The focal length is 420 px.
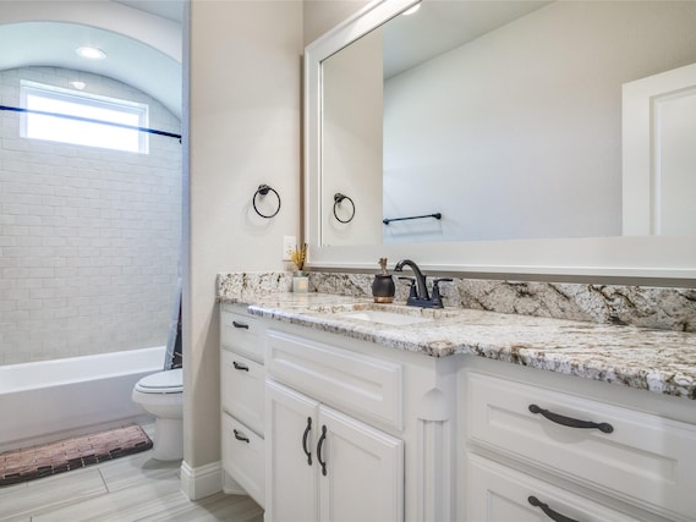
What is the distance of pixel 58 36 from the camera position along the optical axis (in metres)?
2.54

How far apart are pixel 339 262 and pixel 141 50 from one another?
6.79 feet

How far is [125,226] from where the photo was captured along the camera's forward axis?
341cm

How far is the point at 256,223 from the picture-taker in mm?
2044

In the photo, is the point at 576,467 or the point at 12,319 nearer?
the point at 576,467

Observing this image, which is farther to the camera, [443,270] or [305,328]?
[443,270]

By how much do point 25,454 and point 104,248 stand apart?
1598mm

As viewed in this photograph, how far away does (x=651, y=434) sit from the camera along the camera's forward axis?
2.10ft

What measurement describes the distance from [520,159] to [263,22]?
4.86 ft

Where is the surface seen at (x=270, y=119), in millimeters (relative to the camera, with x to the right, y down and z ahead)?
(-391, -719, 2109)

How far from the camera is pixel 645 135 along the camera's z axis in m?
1.11

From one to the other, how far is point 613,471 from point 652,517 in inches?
3.1

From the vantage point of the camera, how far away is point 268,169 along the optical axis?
210cm

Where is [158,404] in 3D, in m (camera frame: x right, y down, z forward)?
(-0.96, 0.72, 2.10)

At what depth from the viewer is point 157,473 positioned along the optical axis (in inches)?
80.4

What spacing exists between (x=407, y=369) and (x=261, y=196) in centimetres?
138

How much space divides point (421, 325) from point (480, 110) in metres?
0.88

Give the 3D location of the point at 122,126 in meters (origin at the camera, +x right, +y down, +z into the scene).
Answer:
(-1.63, -0.98, 3.01)

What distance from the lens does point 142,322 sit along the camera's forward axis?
3506 millimetres

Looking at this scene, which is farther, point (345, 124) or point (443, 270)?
point (345, 124)

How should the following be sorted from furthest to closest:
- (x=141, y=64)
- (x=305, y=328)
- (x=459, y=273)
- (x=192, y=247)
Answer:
(x=141, y=64), (x=192, y=247), (x=459, y=273), (x=305, y=328)

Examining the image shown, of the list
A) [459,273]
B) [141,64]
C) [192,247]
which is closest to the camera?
[459,273]

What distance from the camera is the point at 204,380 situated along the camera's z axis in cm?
189
